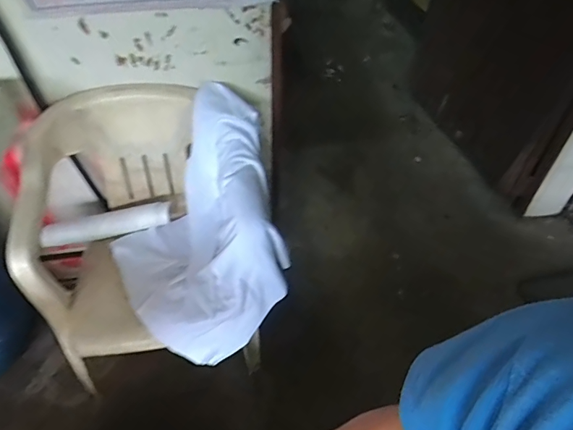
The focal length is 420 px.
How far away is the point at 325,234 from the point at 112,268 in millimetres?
900

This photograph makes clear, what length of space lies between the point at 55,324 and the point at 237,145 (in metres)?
0.620

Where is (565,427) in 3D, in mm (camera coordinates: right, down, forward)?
(109, 83, 162)

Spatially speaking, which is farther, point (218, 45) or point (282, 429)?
point (282, 429)

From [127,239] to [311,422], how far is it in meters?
0.832

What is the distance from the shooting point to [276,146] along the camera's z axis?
1.830 metres

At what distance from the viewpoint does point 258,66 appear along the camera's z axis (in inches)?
43.88

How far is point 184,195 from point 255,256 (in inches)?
13.93

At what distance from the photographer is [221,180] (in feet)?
3.452

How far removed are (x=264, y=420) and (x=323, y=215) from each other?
835 millimetres

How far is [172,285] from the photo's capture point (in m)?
1.028

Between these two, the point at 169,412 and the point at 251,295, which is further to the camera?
the point at 169,412

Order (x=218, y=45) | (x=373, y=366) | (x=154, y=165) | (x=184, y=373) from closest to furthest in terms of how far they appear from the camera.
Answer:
(x=218, y=45) → (x=154, y=165) → (x=184, y=373) → (x=373, y=366)

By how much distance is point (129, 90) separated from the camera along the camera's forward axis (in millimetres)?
1040

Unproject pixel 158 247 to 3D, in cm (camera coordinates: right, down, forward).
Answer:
(-36.4, 9.4, 118.3)

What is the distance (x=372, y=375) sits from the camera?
1.438 m

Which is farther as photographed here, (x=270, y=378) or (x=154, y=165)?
(x=270, y=378)

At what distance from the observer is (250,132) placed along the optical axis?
1076 mm

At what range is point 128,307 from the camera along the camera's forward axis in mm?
1040

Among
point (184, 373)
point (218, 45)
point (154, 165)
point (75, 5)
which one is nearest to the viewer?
point (75, 5)

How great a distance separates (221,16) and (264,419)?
46.77 inches

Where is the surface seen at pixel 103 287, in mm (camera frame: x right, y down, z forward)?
(-458, 180, 1041)

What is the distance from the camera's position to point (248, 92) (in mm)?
1163
